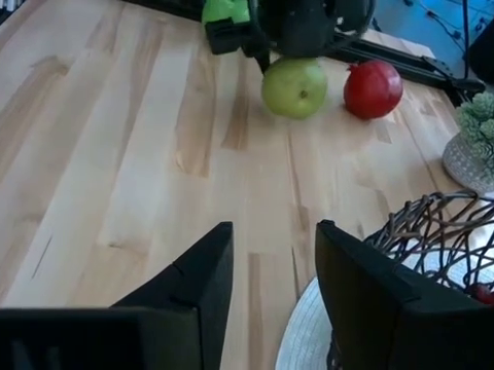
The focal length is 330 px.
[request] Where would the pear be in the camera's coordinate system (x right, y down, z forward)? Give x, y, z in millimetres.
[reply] 51, -106, 377
